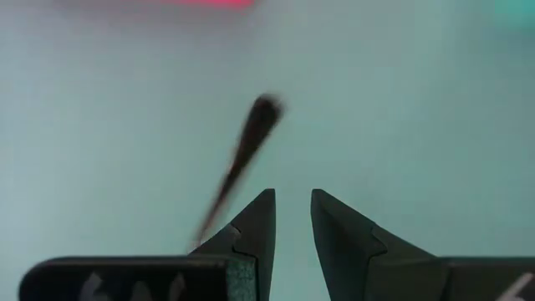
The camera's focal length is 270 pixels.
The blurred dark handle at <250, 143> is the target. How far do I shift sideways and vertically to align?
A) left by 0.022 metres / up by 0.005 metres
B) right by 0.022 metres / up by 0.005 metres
A)
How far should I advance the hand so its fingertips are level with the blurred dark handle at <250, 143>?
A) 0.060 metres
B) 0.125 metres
A)
